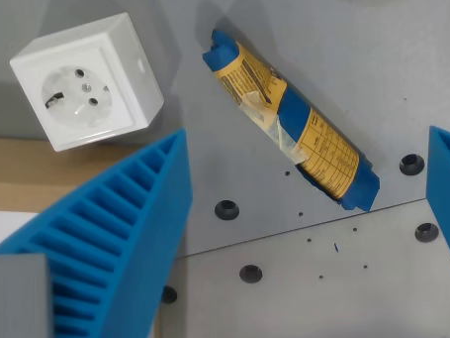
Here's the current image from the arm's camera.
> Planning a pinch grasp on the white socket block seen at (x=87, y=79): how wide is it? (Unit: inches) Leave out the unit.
2.9
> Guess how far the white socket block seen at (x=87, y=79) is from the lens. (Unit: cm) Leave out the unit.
36.2
